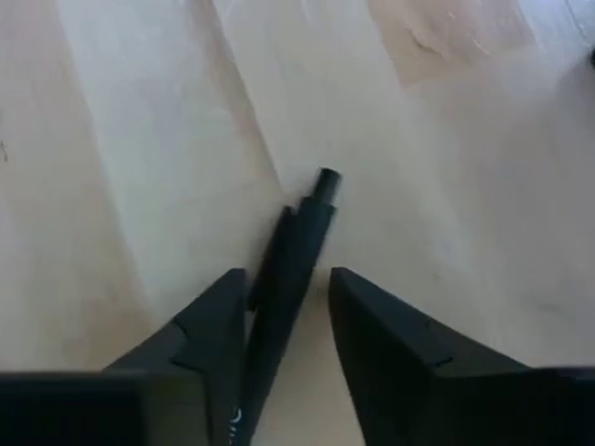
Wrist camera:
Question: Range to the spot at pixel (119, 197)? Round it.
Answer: about 10 centimeters

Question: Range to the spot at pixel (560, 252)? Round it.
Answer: about 10 centimeters

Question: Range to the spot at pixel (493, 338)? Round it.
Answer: about 10 centimeters

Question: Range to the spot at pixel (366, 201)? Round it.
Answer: about 10 centimeters

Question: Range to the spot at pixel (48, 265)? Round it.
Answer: about 9 centimeters

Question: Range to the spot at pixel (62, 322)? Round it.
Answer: about 9 centimeters

